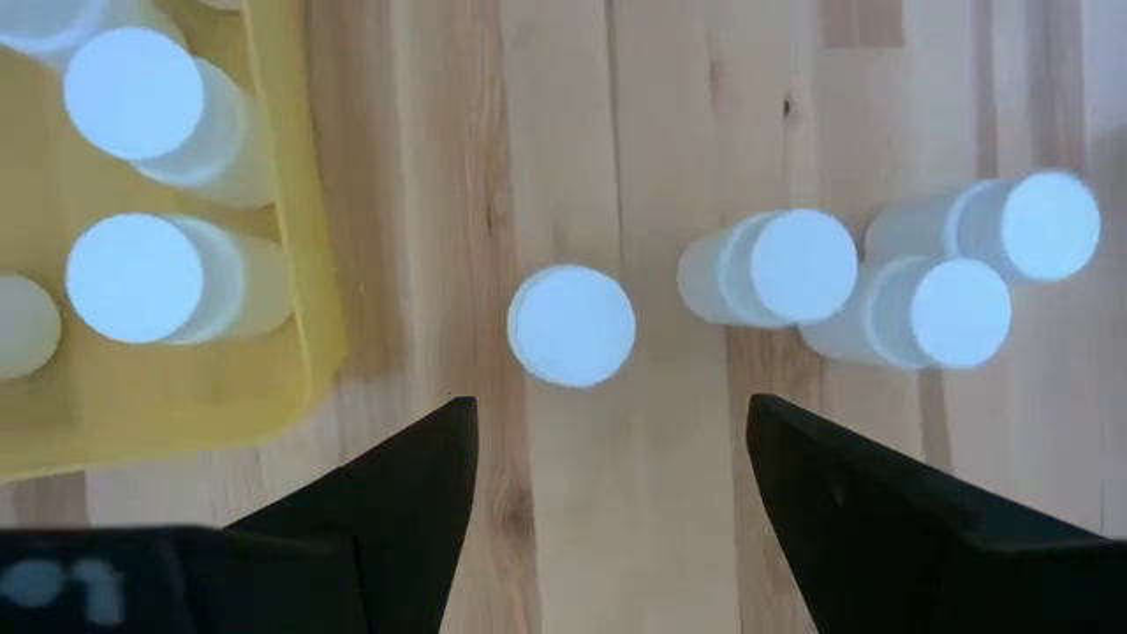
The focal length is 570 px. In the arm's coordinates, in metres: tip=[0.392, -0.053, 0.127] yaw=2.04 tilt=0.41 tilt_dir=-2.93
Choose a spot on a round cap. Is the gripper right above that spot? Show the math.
Round cap: pixel (569, 310)
Spot straight below the gripper: (559, 383)
Offset right in the picture ≈ -0.004 m
Offset up in the picture ≈ 0.026 m
Picture right, in the arm's axes = (cos(yaw), sin(yaw)) = (cos(2.04), sin(2.04)) = (-0.452, 0.892)
Picture up, in the arm's axes = (-sin(yaw), cos(yaw)) = (-0.892, -0.452)
Move = offset right × picture right + offset up × picture up = -0.004 × (-0.452, 0.892) + 0.026 × (-0.892, -0.452) = (-0.021, -0.015) m
Goal = tip + move = (0.392, -0.053) + (-0.021, -0.015) = (0.371, -0.068) m
Length of the move = √((-0.021)² + (-0.015)²) = 0.026 m
Lined up (within 0.02 m)? 0.026 ≥ 0.02, so no
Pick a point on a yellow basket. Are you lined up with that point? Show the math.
Yellow basket: pixel (124, 404)
Spot straight below the gripper: (559, 383)
Offset right in the picture ≈ -0.173 m
Offset up in the picture ≈ -0.007 m
Picture right, in the arm's axes = (cos(yaw), sin(yaw)) = (cos(2.04), sin(2.04)) = (-0.452, 0.892)
Picture up, in the arm's axes = (-sin(yaw), cos(yaw)) = (-0.892, -0.452)
Move = offset right × picture right + offset up × picture up = -0.173 × (-0.452, 0.892) + (-0.007) × (-0.892, -0.452) = (0.084, -0.151) m
Goal = tip + move = (0.392, -0.053) + (0.084, -0.151) = (0.476, -0.204) m
Length of the move = √(0.084² + (-0.151)²) = 0.173 m
Lined up (within 0.02 m)? 0.173 ≥ 0.02, so no
